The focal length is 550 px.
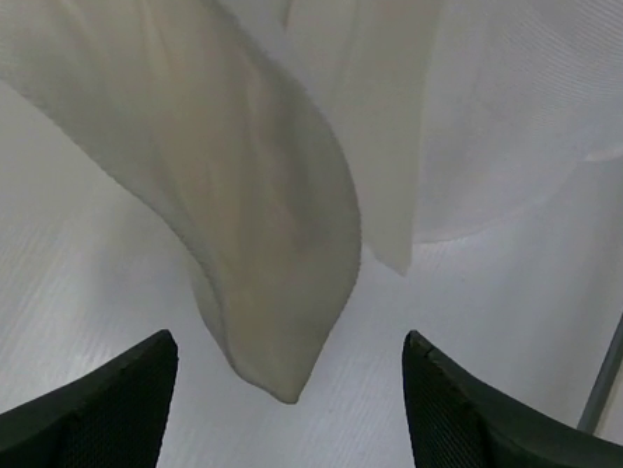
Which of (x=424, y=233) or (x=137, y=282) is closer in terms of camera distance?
(x=137, y=282)

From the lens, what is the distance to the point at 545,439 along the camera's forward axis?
0.250ft

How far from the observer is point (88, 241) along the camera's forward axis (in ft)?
0.933

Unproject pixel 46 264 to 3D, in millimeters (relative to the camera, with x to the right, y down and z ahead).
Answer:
(-135, 16, 279)

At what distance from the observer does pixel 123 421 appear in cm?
10.5

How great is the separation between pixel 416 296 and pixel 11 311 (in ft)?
0.726

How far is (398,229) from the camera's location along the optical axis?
1.046 ft

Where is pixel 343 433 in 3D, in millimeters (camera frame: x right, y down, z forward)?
(19, 116, 312)

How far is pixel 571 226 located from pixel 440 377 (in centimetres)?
29.2

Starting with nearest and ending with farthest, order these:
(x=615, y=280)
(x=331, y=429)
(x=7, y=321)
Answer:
(x=7, y=321) → (x=331, y=429) → (x=615, y=280)

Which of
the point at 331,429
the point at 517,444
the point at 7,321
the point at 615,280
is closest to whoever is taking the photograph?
the point at 517,444

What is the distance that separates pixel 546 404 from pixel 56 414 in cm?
33.5

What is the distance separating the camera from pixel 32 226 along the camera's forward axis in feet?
0.913

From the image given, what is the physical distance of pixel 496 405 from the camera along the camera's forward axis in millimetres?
93

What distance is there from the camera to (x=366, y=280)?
32.1 cm

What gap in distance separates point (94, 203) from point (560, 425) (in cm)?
25.7

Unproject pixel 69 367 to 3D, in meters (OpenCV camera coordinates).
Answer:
(-0.125, 0.069, 0.278)

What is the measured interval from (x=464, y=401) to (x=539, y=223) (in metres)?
0.287

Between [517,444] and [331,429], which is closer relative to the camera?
[517,444]

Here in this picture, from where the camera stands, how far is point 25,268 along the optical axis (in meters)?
0.276

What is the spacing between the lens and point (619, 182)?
371mm
